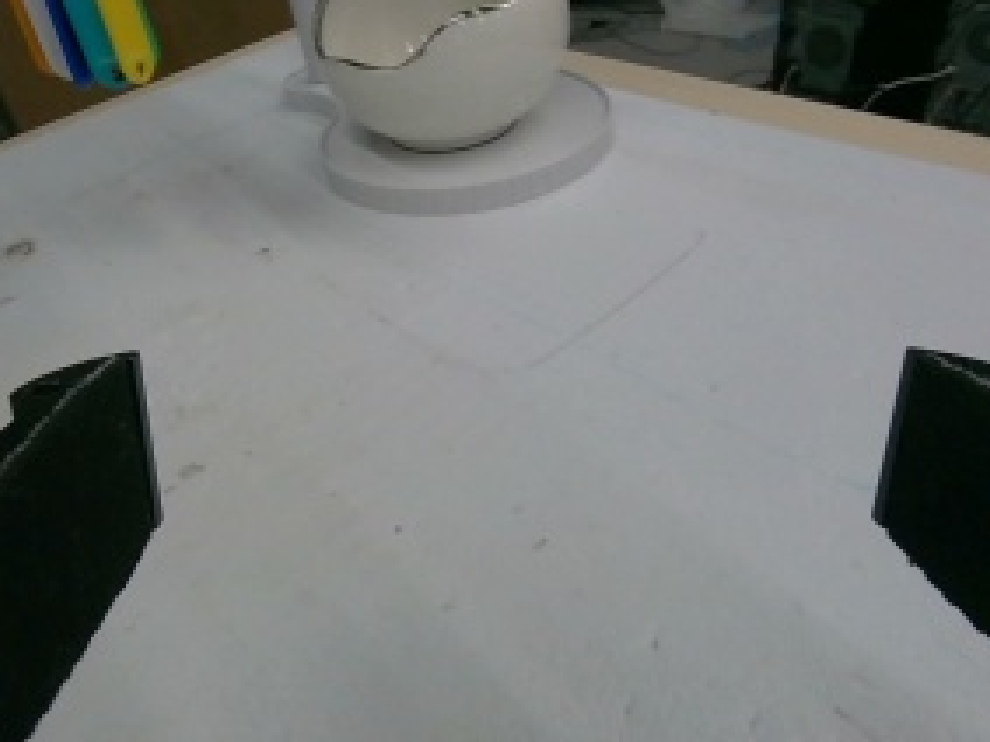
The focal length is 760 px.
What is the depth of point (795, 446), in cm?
23.9
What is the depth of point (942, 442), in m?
0.083
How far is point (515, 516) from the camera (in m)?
0.235
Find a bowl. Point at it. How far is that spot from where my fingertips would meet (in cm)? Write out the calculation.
Where the fingertips would meet: pixel (493, 393), depth ~ 11.2 cm
Bowl: pixel (477, 78), depth ~ 36.1 cm
Ahead = object depth - fingertip depth = 36.1 - 11.2 = 24.9 cm
Right of the fingertips ~ 1.2 cm
Down from the fingertips ~ -13.5 cm
Distance = sqrt(ahead**2 + right**2 + down**2) = sqrt(24.9**2 + 1.2**2 + (-13.5)**2) = 28.3 cm
